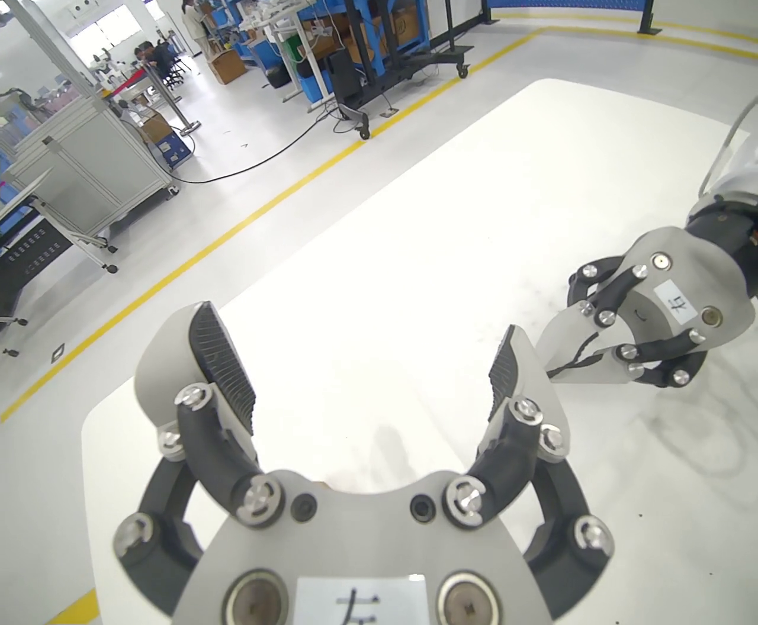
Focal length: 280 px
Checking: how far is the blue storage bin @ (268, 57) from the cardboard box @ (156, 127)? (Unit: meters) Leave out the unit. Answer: 1.865
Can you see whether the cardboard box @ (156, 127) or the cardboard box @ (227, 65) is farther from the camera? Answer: cardboard box @ (227, 65)
